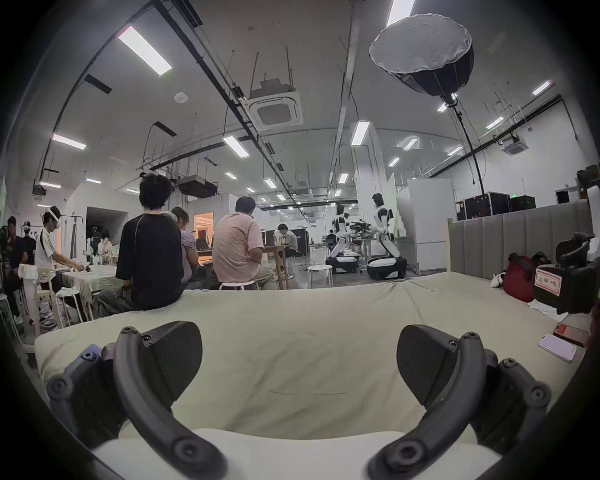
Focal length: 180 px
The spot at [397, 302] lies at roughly 662 mm from the camera.
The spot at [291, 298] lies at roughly 893 mm from the camera.
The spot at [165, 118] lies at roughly 3843 mm from the camera.
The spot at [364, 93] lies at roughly 3885 mm from the camera.
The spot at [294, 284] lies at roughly 3204 mm from the camera.
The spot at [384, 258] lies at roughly 3044 mm from the camera.
